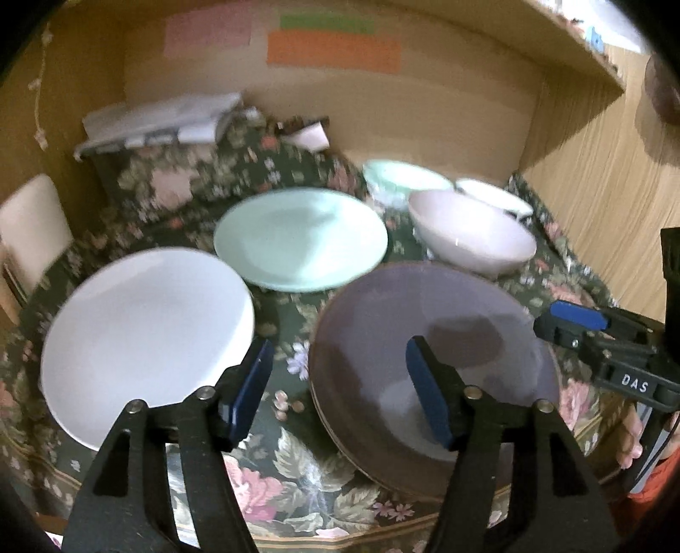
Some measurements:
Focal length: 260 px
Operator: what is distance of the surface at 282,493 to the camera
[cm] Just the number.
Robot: 10.4
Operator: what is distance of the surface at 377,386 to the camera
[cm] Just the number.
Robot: 15.5
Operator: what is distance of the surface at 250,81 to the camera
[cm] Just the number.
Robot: 30.5
